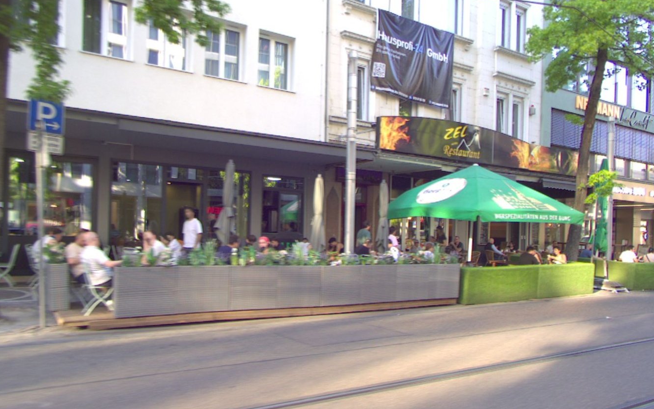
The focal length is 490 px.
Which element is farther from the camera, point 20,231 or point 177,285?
point 20,231

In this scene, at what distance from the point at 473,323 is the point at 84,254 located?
21.2 ft

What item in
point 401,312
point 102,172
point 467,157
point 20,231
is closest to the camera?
point 401,312

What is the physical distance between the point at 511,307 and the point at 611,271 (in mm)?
7613

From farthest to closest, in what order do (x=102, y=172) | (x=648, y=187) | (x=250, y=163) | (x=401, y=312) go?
(x=648, y=187), (x=250, y=163), (x=102, y=172), (x=401, y=312)

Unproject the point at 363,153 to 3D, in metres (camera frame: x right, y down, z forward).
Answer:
(1.00, -1.37, 13.84)

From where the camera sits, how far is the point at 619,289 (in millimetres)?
15050

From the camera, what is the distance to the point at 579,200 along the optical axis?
15994 millimetres

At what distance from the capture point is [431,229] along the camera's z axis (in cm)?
1940

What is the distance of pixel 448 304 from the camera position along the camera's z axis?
35.6 ft

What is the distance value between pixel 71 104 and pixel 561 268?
12843mm

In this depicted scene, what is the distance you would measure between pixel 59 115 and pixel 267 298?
16.0 ft

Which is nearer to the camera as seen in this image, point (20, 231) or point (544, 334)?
point (544, 334)

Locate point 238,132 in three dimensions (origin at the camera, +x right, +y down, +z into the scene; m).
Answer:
(-2.14, -1.67, 11.59)

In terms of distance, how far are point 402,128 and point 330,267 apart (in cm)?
675

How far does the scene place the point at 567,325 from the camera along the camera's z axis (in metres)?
8.54

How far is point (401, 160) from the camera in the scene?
15.6 metres

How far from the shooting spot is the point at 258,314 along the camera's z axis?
853 cm

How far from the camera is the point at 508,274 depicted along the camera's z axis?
1249 cm

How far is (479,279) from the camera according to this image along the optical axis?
11897 mm

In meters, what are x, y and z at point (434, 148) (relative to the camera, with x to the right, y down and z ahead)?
(3.27, -1.66, 15.54)

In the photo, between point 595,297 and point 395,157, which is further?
point 395,157

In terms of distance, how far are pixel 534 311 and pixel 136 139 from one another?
10.00 metres
